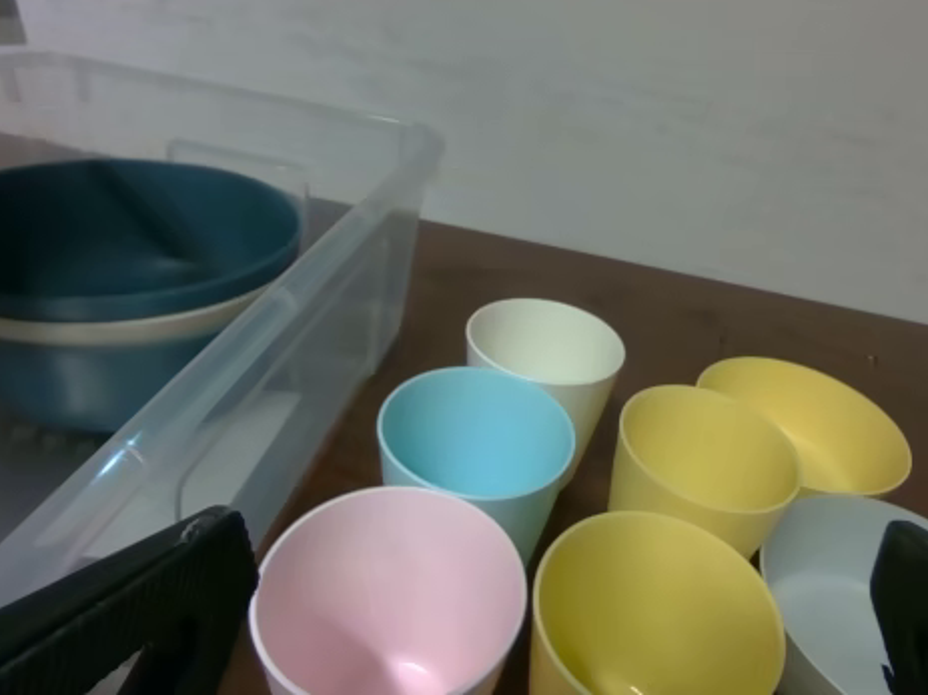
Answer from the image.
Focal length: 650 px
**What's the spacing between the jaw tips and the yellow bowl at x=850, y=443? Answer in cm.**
34.8

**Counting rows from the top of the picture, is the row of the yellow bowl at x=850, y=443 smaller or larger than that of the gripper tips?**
smaller

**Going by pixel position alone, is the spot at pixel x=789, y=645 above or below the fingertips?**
below

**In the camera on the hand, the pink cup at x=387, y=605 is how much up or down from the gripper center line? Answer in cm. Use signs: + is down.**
11.9

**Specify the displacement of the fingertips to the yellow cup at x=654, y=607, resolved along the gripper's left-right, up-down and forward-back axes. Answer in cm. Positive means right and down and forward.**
[3.7, 12.1, 10.3]

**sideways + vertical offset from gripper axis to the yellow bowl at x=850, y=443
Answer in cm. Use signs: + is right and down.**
[17.8, 15.2]

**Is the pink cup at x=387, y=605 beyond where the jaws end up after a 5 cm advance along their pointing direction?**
yes

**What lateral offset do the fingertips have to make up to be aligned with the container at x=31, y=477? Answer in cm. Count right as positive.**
-23.7

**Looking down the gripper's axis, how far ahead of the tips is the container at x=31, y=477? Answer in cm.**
16.4

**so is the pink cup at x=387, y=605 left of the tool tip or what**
yes

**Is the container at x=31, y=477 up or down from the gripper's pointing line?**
down

